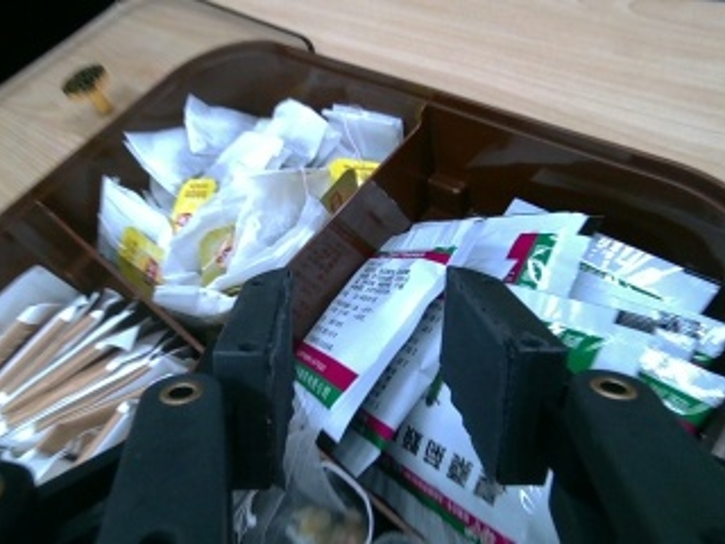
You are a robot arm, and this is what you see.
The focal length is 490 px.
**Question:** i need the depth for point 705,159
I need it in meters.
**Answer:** 0.223 metres.

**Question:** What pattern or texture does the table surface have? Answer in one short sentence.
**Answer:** The table has a light wood-grain pattern.

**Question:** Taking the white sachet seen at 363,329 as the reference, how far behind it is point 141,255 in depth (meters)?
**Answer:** 0.030 metres more distance.

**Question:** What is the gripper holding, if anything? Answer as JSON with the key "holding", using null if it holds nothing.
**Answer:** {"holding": null}

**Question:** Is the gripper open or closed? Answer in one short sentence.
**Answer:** The gripper is open, with a gap between its two black jaws.

